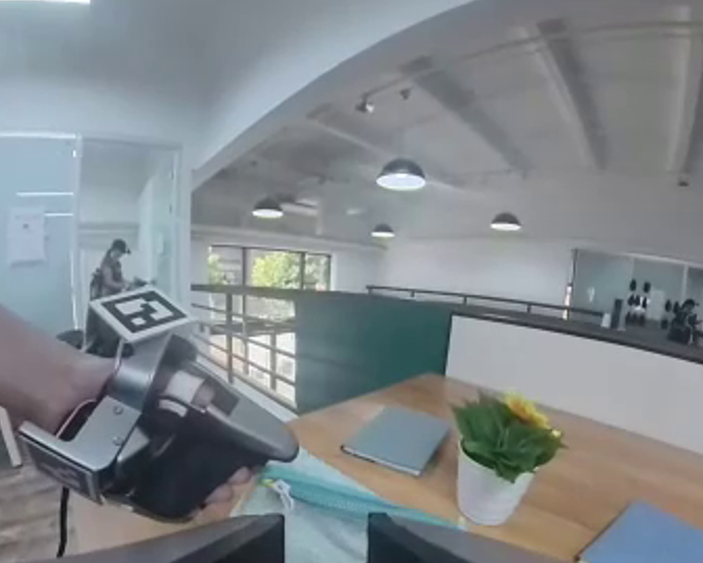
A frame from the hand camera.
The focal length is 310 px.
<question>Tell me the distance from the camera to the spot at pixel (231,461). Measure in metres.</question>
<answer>The range from the camera to the spot at pixel (231,461) is 0.19m.</answer>
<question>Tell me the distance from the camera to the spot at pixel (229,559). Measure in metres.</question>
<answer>The range from the camera to the spot at pixel (229,559) is 0.06m.</answer>
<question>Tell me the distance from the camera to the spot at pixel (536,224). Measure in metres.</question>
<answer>The range from the camera to the spot at pixel (536,224) is 5.13m.</answer>
